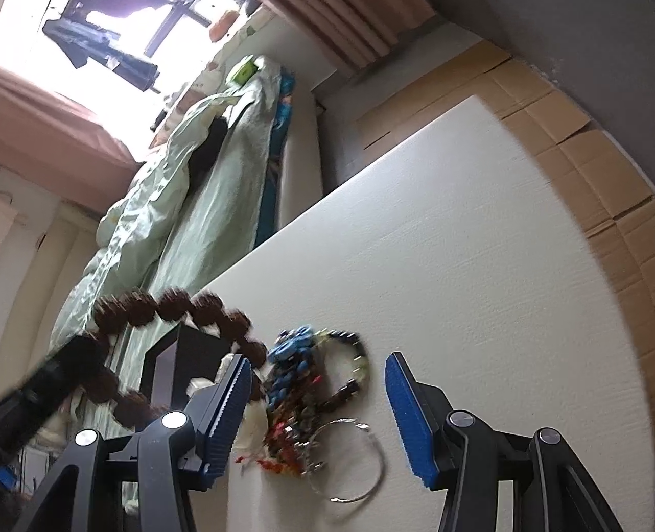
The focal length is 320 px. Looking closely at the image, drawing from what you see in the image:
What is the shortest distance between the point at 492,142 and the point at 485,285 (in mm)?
102

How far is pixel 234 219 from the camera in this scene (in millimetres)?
606

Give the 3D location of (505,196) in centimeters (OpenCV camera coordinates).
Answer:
(10.4, -4.2, 16.0)

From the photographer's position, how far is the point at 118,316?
0.404 ft

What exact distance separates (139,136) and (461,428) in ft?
8.358

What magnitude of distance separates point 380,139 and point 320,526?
1.159 m

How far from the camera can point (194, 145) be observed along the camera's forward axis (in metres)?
0.751

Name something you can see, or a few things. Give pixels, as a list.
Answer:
- bracelet (171,311)
- thin silver ring (355,464)

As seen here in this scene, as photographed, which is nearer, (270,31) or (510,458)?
(510,458)

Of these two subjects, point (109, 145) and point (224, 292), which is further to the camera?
point (109, 145)

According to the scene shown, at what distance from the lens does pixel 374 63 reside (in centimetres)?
142.5

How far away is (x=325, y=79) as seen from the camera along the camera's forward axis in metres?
1.531

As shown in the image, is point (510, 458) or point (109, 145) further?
point (109, 145)

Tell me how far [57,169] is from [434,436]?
268.9 cm

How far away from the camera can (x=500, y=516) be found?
92 mm

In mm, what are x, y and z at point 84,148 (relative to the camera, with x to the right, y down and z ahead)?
(-1616, -817, 1529)

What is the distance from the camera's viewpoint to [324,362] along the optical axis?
209mm

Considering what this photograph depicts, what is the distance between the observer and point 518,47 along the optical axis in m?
0.668
